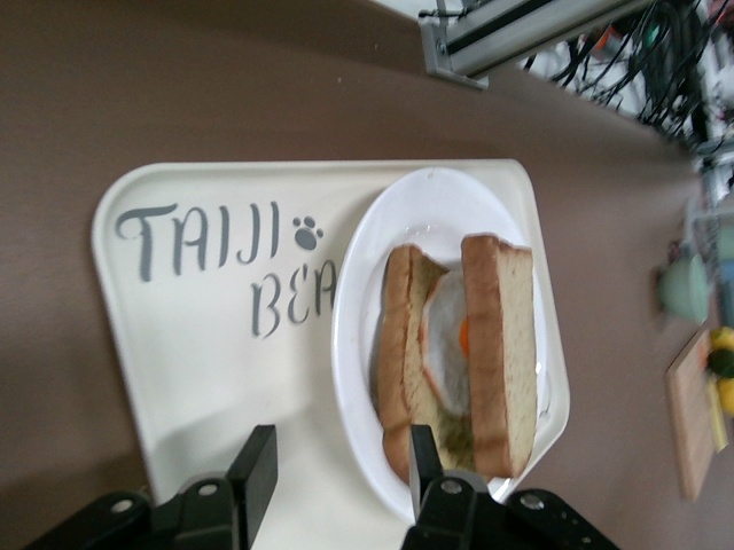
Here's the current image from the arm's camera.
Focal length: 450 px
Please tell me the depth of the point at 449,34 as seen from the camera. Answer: 0.352 metres
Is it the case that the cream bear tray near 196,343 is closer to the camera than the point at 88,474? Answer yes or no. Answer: no
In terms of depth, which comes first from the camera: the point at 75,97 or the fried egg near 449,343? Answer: the point at 75,97
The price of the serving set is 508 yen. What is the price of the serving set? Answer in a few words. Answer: 508 yen
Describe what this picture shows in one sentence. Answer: A sandwich with an egg between two thick slices of bread sits on a white plate on a cream tray with grey lettering, with black gripper fingers in the foreground.
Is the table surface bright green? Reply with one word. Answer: No
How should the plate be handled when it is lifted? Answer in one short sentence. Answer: Grip it firmly by the rim and keep it level so the food doesn't slide off.
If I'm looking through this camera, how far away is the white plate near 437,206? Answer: 0.307 metres
